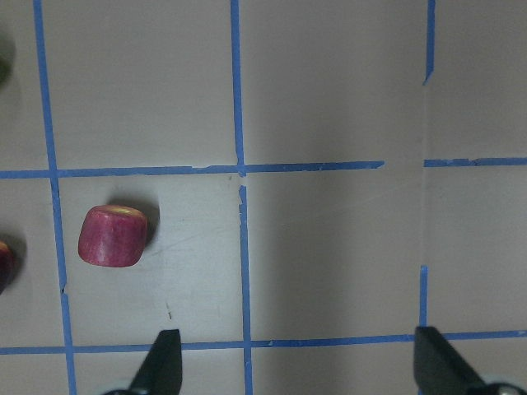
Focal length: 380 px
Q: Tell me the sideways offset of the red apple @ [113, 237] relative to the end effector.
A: Around 19.0 cm to the left.
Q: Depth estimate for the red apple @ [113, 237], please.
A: 44.0 cm from the camera.
